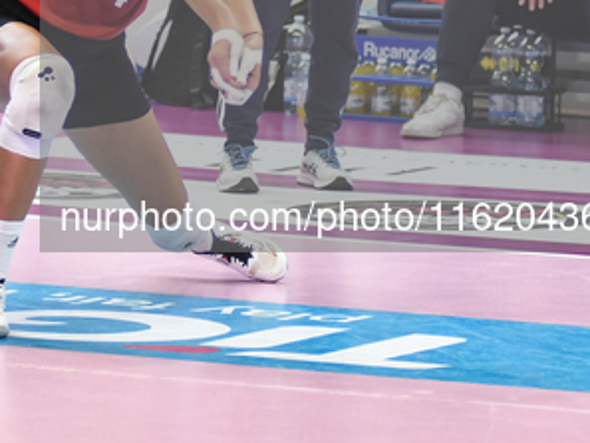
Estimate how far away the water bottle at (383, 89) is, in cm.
1505.5
